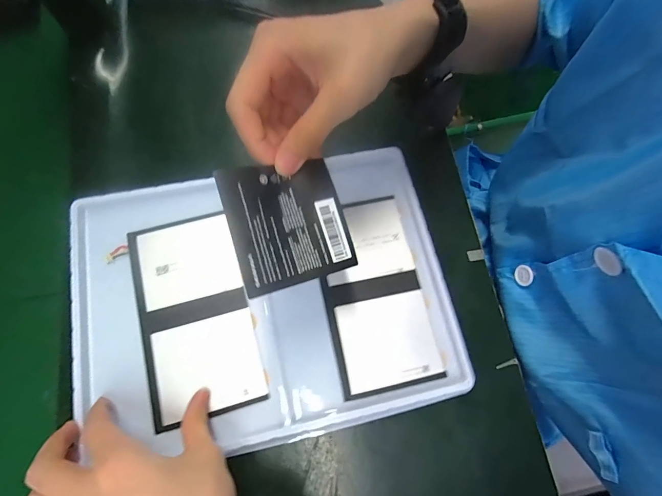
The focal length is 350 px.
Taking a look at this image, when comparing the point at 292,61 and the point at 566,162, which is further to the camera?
the point at 566,162

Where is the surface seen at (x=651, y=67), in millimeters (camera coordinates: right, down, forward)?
(202, -114, 220)

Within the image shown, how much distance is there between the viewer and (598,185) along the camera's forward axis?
0.240 meters

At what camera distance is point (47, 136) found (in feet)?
1.176

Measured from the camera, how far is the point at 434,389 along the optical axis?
29.2 centimetres

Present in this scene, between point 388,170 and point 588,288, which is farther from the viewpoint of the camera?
point 388,170

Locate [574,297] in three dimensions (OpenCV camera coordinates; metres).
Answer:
(0.185, 0.038, 0.265)

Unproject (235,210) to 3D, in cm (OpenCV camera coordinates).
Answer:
(-5.7, -2.2, 20.8)

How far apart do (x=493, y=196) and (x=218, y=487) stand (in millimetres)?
364

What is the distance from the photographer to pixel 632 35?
221 millimetres

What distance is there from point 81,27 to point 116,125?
11.5 cm

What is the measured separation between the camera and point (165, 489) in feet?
0.642

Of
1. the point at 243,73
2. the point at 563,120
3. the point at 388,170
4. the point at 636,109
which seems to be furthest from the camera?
the point at 388,170

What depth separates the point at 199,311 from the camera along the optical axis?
0.997ft

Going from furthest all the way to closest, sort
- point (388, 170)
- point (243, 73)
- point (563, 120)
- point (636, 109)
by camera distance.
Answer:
point (388, 170) → point (563, 120) → point (636, 109) → point (243, 73)

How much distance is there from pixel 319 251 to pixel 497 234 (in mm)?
237

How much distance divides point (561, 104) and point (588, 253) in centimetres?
12.6

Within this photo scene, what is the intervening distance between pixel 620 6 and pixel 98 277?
17.03 inches

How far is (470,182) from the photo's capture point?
437 millimetres

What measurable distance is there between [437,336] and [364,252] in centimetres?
10.0

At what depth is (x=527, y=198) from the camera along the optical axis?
1.073ft

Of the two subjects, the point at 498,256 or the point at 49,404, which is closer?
the point at 49,404

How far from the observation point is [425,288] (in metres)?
0.319
